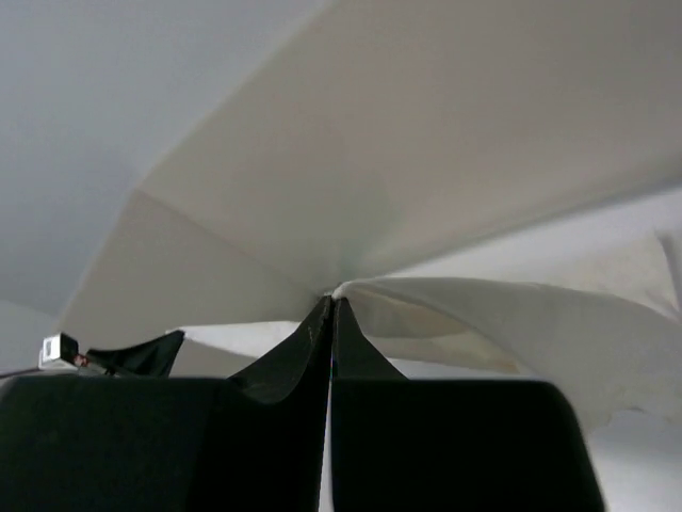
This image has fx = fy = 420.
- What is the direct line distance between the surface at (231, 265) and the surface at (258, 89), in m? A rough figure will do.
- 0.52 m
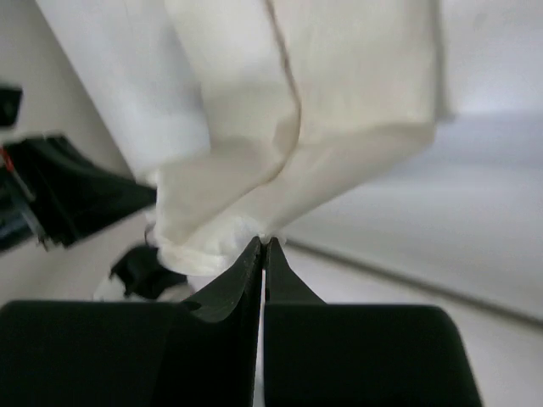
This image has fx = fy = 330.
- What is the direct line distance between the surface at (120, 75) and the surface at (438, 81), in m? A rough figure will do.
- 0.43 m
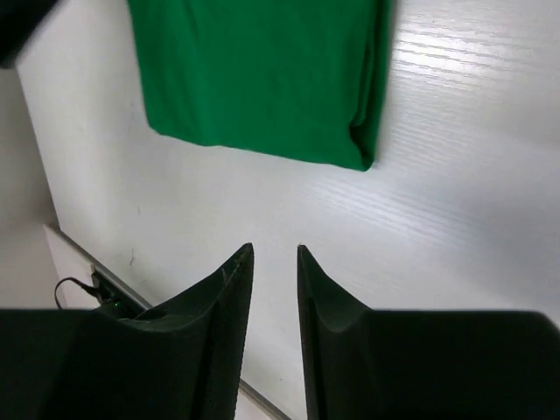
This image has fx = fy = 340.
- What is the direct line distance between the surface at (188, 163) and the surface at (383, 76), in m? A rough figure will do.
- 0.22 m
